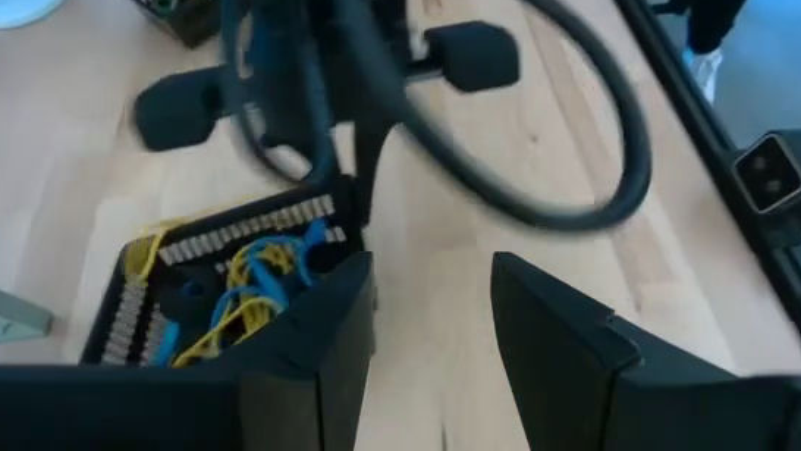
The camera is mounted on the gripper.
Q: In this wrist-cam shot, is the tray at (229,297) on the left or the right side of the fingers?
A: Left
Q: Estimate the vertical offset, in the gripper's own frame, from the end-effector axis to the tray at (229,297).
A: Down: 10.0 cm
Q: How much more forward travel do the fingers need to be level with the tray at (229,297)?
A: Around 14.7 cm
